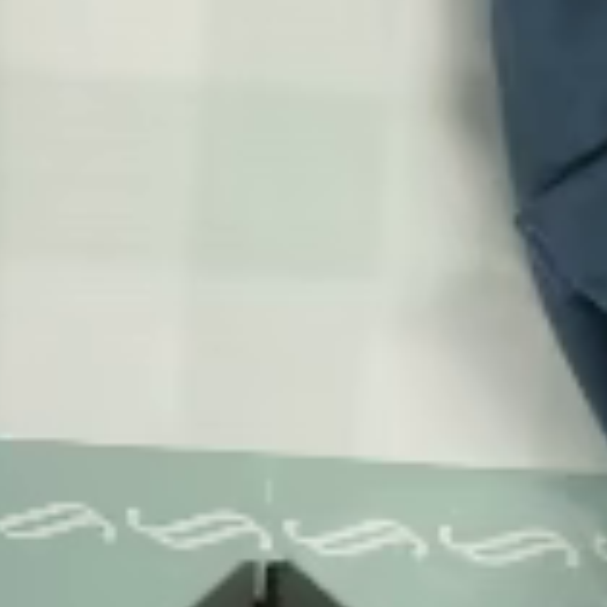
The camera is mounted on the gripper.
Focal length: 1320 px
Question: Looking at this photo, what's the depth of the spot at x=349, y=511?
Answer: 310 millimetres

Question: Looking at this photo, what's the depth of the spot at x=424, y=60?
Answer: 284 millimetres

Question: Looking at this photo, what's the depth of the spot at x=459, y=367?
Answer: 303 millimetres

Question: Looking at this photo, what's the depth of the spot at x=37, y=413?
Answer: 296 millimetres

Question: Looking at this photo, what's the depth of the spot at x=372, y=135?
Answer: 287 millimetres

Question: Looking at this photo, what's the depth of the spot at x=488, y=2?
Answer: 283 millimetres

